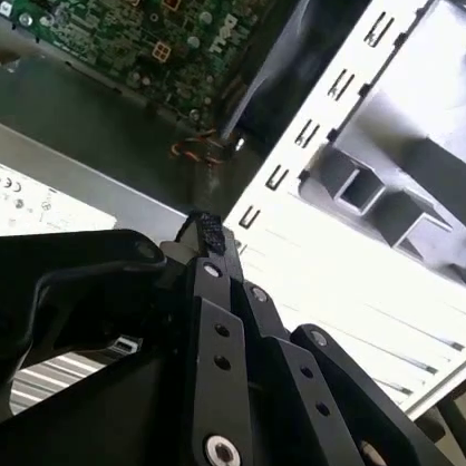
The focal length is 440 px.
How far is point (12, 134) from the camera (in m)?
0.198
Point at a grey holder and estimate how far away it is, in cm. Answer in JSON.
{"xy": [400, 213], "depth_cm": 36.3}
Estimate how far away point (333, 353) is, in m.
0.108
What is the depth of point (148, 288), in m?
0.109
